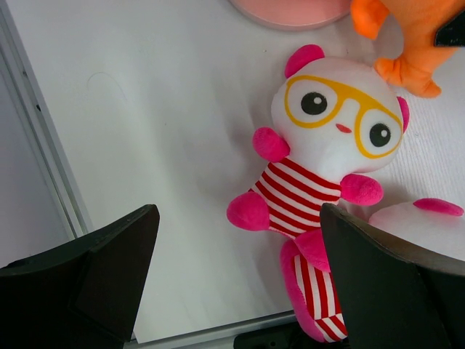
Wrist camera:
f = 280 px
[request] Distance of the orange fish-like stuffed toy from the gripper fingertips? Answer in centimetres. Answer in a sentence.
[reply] Right now, the orange fish-like stuffed toy is 20.2 cm from the gripper tips.
